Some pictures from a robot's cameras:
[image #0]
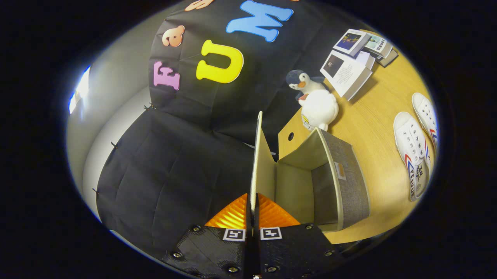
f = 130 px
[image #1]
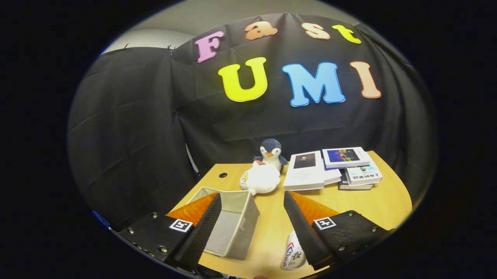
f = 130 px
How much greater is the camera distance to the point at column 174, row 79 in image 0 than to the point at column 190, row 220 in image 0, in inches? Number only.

5.1

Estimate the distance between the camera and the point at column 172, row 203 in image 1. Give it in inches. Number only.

31.2

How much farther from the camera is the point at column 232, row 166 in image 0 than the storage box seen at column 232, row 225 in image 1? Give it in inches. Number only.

22.6

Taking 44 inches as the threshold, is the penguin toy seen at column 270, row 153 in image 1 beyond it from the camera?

no

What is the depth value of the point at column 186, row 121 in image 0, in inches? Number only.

40.0

